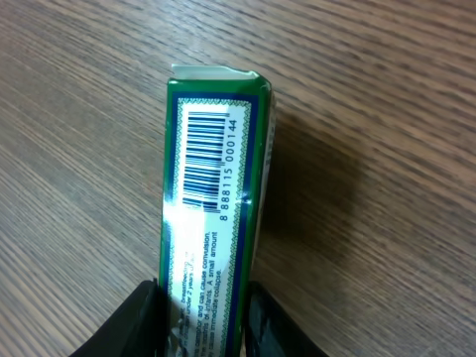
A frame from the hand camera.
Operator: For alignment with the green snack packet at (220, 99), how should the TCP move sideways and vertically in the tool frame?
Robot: Right 5 millimetres; up 57 millimetres
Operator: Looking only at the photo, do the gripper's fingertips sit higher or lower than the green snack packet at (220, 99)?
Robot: Lower
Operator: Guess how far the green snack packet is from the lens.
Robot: 72 millimetres
